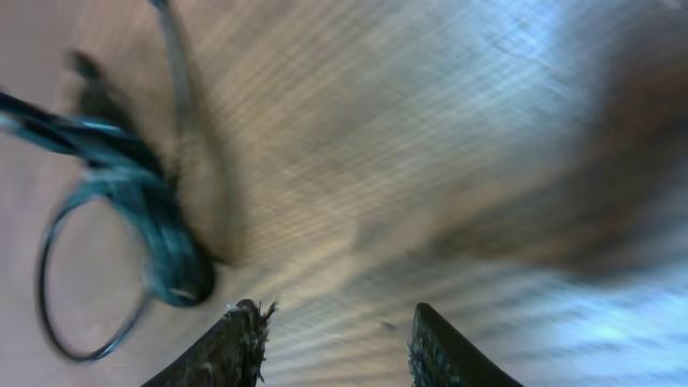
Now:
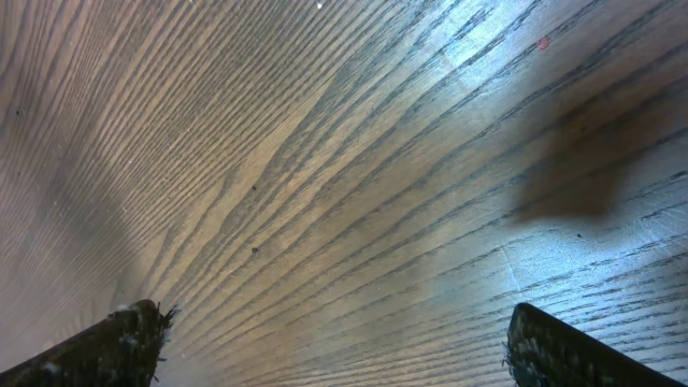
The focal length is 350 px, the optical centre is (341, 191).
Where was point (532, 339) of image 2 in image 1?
on the gripper
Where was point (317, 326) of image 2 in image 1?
out of view
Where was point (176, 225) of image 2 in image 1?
[282, 269]
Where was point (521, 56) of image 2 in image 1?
out of view
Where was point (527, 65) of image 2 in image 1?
out of view
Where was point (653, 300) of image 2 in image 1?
out of view
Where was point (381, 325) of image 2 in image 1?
out of view
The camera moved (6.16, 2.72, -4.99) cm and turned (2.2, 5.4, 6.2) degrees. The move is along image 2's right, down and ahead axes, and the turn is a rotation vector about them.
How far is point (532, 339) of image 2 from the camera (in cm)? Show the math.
Same point in image 1: it moves with the camera, so can't triangulate
Estimated depth ~ 8.4 cm
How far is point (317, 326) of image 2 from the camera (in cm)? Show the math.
Same point in image 1: out of view, so can't triangulate
Estimated depth ~ 18.6 cm
